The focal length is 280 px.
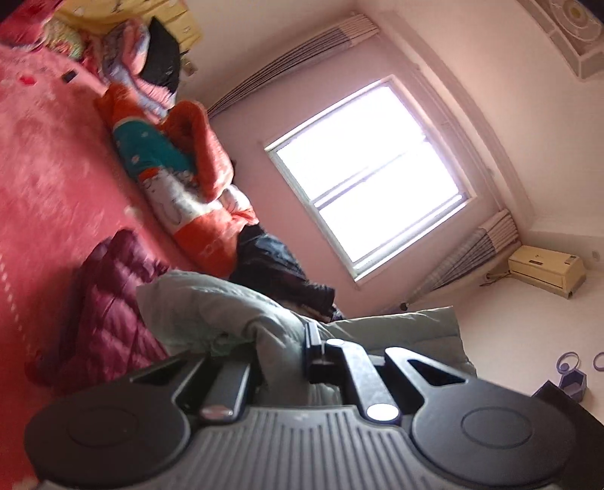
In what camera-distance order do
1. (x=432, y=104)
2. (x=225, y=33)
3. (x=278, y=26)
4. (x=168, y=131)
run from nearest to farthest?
(x=168, y=131), (x=225, y=33), (x=278, y=26), (x=432, y=104)

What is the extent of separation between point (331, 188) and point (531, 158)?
1.672m

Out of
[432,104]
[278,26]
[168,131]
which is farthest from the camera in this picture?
[432,104]

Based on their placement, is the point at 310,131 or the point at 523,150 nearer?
the point at 523,150

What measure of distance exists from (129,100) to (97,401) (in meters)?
1.090

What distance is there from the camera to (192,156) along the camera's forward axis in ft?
3.066

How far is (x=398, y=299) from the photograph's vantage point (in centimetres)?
222.4

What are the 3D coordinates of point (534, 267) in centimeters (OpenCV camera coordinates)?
(168.7, 1.1, 151.7)

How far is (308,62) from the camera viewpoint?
1898 mm

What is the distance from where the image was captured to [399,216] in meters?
2.257

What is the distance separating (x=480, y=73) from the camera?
4.423 feet

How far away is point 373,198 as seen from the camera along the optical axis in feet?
7.420

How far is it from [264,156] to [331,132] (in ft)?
1.983

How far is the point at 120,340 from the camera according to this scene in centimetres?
30.4

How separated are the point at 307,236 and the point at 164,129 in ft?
4.956

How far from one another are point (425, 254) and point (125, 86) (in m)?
2.289

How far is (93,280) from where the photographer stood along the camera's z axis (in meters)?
0.302

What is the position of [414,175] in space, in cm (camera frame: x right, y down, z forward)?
(97.5, -77.5, 219.7)

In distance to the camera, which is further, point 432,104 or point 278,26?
point 432,104

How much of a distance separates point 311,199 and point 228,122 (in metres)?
0.977

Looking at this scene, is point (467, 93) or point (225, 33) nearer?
point (225, 33)

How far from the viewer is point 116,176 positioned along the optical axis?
673 mm

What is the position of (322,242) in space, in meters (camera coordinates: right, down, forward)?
(0.181, -0.188, 2.269)
